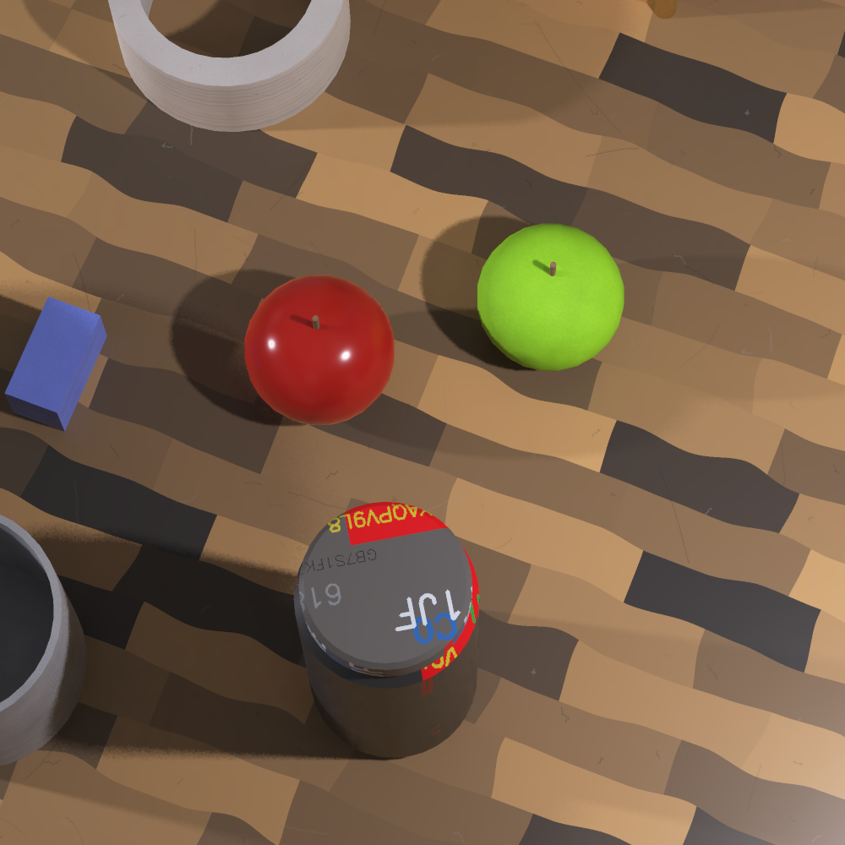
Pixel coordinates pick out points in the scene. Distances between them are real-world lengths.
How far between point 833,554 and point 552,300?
0.158 metres

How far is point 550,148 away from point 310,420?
0.169m

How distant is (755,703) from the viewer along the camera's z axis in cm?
120.8

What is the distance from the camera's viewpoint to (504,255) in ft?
3.992

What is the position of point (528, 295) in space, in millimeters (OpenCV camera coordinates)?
(43, -52, 1205)

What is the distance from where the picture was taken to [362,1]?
1306mm

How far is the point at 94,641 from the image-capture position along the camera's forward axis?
1.219 meters

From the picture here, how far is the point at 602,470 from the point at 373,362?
110mm

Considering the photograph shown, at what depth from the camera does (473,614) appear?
1.083 meters

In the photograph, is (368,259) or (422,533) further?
(368,259)

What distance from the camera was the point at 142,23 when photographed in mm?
1251

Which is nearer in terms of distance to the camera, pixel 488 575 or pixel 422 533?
pixel 422 533

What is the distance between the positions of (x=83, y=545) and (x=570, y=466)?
0.205 m

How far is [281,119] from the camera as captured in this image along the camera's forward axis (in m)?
1.287

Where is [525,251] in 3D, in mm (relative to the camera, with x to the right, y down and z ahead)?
(42, -70, 1212)

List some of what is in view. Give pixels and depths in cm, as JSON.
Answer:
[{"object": "block", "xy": [56, 363], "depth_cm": 122.9}]

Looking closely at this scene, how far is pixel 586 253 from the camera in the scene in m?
1.213

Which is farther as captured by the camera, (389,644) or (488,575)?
(488,575)
